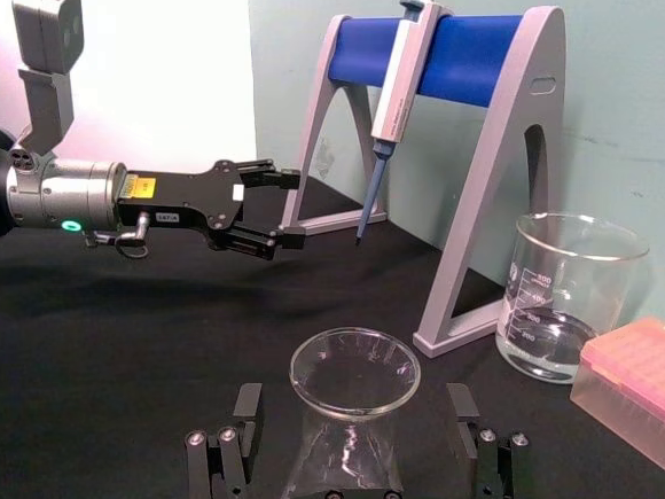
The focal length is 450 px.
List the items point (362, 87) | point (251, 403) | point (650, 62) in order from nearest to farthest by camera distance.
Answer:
point (251, 403) < point (650, 62) < point (362, 87)

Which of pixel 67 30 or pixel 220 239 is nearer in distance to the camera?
pixel 67 30

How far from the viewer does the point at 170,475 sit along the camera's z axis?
0.916ft

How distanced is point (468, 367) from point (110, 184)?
0.325 metres

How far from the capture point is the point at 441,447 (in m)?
0.305

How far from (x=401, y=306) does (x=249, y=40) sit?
80.8 centimetres

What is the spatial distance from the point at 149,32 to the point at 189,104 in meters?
0.161

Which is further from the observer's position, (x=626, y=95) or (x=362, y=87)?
(x=362, y=87)

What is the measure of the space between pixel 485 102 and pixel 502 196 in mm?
162

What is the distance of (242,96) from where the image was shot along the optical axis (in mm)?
1063

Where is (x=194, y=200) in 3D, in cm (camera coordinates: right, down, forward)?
(-11.1, -4.0, 36.4)

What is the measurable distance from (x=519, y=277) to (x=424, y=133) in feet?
0.923

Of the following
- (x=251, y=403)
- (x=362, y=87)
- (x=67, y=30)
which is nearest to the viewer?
(x=251, y=403)

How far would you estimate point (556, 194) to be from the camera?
40.1 centimetres

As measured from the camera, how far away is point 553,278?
1.088ft

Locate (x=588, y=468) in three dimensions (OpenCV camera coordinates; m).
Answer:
(0.168, 0.143, 0.291)

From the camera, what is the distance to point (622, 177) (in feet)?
1.230

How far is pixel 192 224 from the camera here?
36.9cm

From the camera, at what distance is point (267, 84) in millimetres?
985

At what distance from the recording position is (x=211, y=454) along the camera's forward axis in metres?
0.136

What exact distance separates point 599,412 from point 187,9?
100.4cm

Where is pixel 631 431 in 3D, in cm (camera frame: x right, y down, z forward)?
(20.6, 12.6, 30.7)

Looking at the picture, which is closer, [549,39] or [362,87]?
[549,39]
